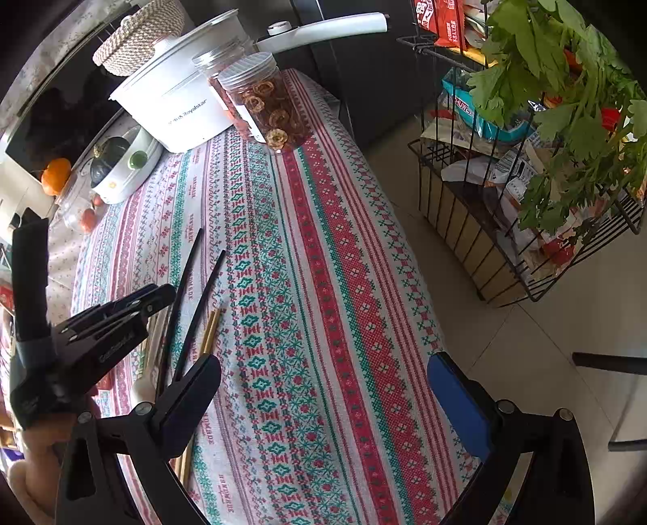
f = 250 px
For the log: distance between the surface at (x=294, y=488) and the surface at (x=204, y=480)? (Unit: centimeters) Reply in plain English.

The surface at (x=204, y=480) lies at a distance from the surface at (x=294, y=488) of about 9.9 centimeters.

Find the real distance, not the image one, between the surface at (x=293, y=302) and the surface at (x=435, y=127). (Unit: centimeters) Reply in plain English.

A straight line from the surface at (x=293, y=302) to the surface at (x=435, y=127) would be 30.4 centimeters long.

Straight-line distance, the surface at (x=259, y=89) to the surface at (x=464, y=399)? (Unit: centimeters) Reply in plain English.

The distance of the surface at (x=259, y=89) from the surface at (x=464, y=399) is about 27.5 centimeters.

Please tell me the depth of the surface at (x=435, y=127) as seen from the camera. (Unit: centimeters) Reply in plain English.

The distance between the lens and the surface at (x=435, y=127) is 27.2 centimeters.

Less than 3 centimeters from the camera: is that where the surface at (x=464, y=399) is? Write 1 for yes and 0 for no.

0

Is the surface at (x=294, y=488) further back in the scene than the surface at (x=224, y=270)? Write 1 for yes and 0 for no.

0

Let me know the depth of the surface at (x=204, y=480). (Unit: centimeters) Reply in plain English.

From the lens, the surface at (x=204, y=480) is about 16.0 centimeters away.

